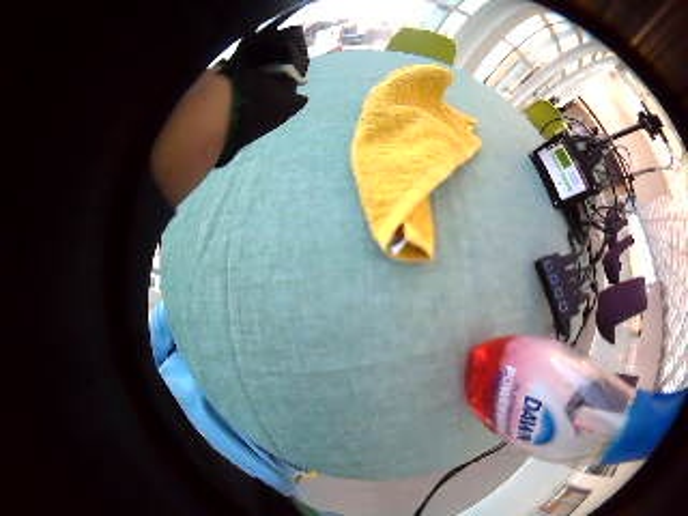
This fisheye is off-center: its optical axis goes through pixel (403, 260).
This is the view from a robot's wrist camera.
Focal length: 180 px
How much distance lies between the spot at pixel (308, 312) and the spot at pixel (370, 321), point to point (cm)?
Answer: approx. 4.5 cm
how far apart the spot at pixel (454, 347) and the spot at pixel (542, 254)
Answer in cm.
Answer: approx. 19.7 cm
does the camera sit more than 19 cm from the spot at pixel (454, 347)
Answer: no
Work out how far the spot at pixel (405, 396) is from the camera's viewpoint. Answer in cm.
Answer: approx. 11.5 cm
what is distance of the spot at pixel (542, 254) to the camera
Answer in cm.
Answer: approx. 20.9 cm
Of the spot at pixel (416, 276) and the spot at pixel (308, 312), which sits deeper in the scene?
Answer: the spot at pixel (416, 276)
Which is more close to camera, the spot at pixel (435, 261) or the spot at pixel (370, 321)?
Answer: the spot at pixel (370, 321)
